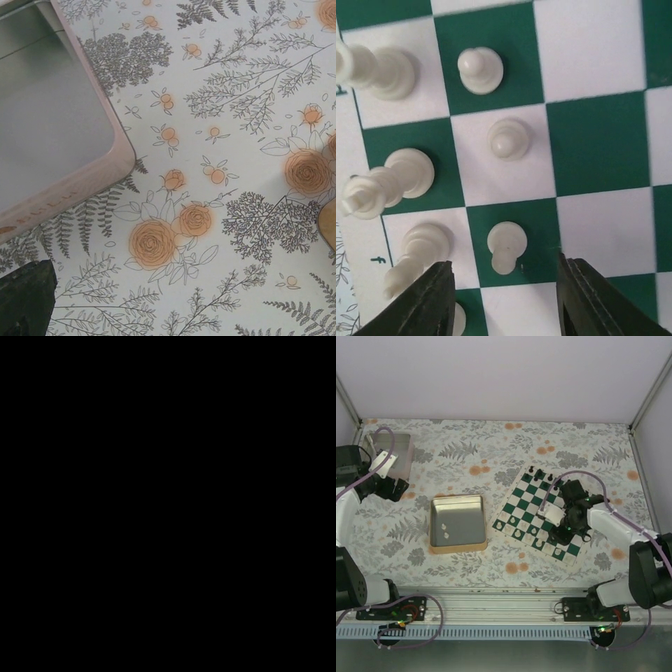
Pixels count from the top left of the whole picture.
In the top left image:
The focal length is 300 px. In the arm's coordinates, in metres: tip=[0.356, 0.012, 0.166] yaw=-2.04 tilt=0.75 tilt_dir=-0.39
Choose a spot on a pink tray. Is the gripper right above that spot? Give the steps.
Pink tray: pixel (101, 168)
Spot straight below the gripper: (209, 268)
Gap right in the picture ≈ -0.080 m
Gap up in the picture ≈ 0.075 m
Picture right, in the arm's axes = (cos(yaw), sin(yaw)) = (cos(-2.04), sin(-2.04)) = (-0.452, -0.892)
Picture up, in the arm's axes = (-sin(yaw), cos(yaw)) = (0.892, -0.452)
Move = gap right × picture right + gap up × picture up = -0.080 × (-0.452, -0.892) + 0.075 × (0.892, -0.452) = (0.103, 0.037) m
Target = tip + move = (0.356, 0.012) + (0.103, 0.037) = (0.459, 0.049) m
Length of the move = √(0.103² + 0.037²) = 0.109 m
Lined up (within 0.02 m)? 0.109 ≥ 0.02, so no
